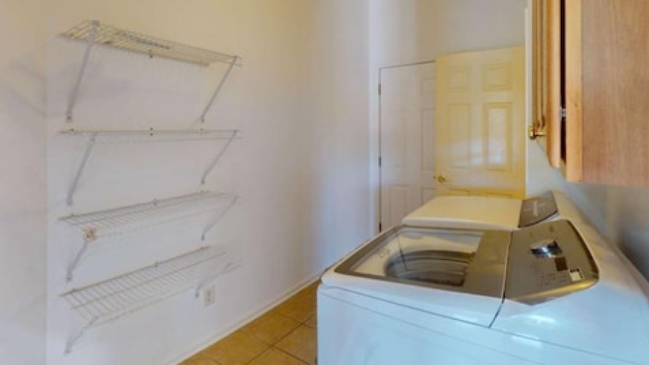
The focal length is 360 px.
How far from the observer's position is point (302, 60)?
10.2ft

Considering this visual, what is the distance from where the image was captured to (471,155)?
3.60 m

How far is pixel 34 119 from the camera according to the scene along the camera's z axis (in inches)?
53.1

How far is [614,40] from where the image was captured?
0.59 m

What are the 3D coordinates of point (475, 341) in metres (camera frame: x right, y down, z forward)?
(0.33, 0.35, 0.82)

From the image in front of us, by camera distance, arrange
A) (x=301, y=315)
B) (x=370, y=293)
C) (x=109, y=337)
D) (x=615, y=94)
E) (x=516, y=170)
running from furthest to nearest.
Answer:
(x=516, y=170)
(x=301, y=315)
(x=109, y=337)
(x=370, y=293)
(x=615, y=94)

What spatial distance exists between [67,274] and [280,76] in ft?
6.55

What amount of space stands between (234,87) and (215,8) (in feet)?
1.56

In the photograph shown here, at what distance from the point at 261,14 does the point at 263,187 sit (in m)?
1.25

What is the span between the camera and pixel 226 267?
7.52ft

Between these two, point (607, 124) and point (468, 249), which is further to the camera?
point (468, 249)

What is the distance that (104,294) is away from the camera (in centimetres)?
159

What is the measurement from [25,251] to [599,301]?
1.80 metres

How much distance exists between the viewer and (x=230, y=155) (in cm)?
235

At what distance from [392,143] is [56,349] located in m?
3.53

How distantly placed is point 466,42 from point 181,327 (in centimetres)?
352

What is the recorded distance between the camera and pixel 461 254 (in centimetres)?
137

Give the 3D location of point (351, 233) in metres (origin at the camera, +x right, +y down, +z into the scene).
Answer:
(0.27, 0.56, 3.93)

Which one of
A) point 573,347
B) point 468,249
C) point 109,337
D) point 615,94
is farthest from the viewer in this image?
point 109,337

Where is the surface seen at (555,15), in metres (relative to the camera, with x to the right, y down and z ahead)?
(0.42, -0.31, 0.73)

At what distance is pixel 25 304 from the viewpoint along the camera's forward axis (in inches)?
51.3

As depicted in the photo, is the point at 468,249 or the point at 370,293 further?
the point at 468,249

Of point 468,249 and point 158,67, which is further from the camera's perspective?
point 158,67
